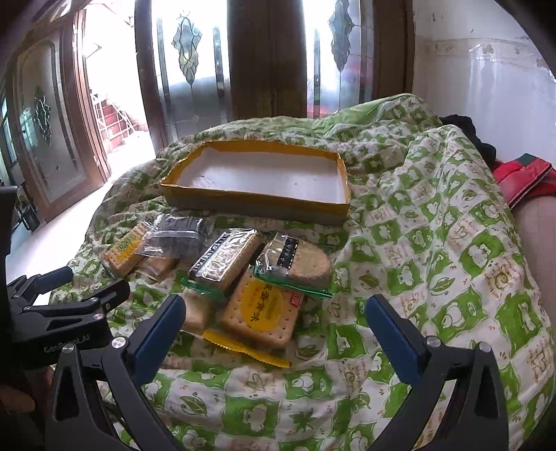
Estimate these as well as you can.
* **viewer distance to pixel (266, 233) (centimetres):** 29.3
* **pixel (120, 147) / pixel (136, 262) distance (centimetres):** 358.7
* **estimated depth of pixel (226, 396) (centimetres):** 13.1
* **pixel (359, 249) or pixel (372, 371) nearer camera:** pixel (372, 371)
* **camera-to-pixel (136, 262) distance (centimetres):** 24.8
